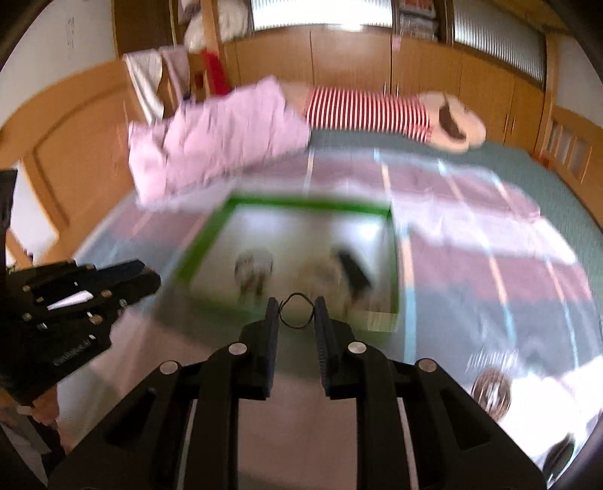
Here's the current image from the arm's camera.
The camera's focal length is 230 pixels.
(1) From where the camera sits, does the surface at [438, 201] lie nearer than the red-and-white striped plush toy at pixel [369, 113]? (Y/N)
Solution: Y
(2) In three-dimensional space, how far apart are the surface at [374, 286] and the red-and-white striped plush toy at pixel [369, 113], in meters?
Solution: 0.781 m
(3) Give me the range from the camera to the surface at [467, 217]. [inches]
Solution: 16.3 in
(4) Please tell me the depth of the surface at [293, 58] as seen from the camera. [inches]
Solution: 33.7 in
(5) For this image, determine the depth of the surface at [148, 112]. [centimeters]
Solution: 55.2 cm
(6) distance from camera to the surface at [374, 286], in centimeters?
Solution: 31.9 cm
